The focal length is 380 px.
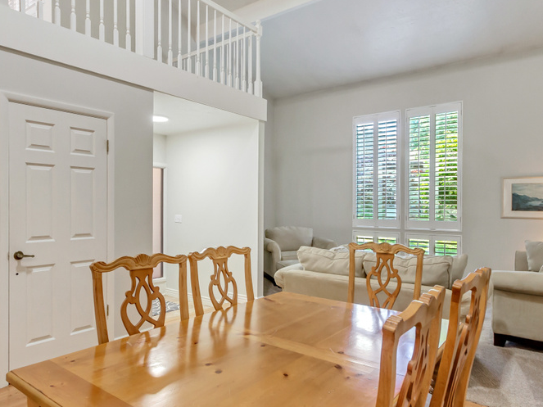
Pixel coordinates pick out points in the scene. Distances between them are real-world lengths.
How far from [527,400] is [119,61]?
3.82 meters

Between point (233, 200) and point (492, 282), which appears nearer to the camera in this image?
point (492, 282)

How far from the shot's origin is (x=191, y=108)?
4.06 meters

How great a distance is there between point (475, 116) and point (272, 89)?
3.49 m

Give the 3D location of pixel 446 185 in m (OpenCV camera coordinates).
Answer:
(2.61, -0.27, 5.87)

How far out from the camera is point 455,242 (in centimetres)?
580

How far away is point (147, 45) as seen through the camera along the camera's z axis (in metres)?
3.37

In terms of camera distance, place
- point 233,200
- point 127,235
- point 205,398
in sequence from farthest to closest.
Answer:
point 233,200 > point 127,235 > point 205,398

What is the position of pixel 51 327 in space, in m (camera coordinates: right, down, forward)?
(-1.64, 0.92, 2.77)

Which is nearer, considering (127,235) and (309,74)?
(127,235)

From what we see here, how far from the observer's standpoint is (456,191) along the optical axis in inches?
229

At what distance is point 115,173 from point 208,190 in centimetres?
206

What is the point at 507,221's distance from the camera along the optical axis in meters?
5.45

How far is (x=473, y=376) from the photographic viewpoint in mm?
2887

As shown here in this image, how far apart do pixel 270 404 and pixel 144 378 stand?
42 centimetres

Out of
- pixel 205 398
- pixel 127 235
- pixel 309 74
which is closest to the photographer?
pixel 205 398

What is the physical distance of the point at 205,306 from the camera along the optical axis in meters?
4.78

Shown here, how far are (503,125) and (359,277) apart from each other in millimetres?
3730

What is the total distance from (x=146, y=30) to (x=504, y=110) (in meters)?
4.85

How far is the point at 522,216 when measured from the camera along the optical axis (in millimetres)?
5334

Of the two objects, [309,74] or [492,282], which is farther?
[309,74]

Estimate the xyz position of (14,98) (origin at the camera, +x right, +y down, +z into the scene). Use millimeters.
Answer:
(-1751, -712, 2519)

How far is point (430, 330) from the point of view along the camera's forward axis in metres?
0.99
